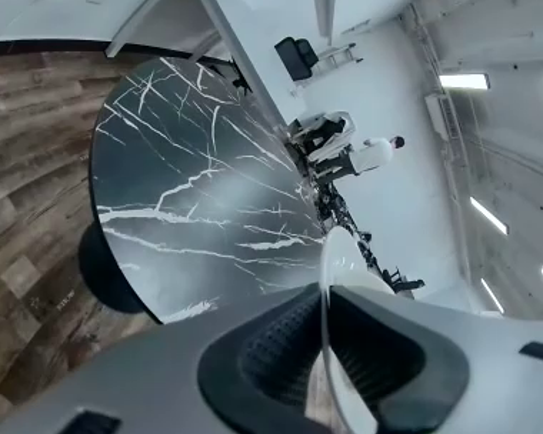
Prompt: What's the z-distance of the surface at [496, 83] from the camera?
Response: 1.57 meters.

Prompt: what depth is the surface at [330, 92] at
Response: 3.74 meters.

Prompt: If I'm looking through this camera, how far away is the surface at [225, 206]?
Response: 0.44 meters.

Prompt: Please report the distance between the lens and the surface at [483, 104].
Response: 2.09 meters.

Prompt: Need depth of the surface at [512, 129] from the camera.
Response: 1.75 meters.

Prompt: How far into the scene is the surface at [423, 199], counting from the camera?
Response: 4.41 meters.

